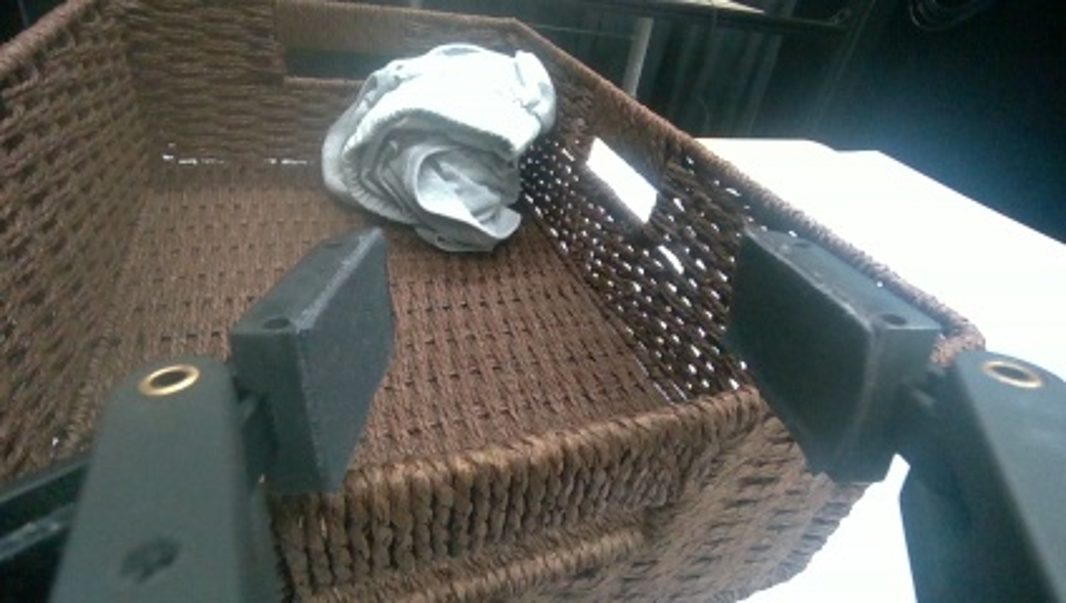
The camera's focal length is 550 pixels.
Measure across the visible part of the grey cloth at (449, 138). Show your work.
Actual span ~ 11.9 cm
Edge pixels: (352, 105), (519, 162)
Span in the image = sqrt((519 - 352)**2 + (162 - 105)**2) = 176 px
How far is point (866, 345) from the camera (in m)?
0.074
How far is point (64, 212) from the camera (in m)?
0.225
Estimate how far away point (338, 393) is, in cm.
8.2
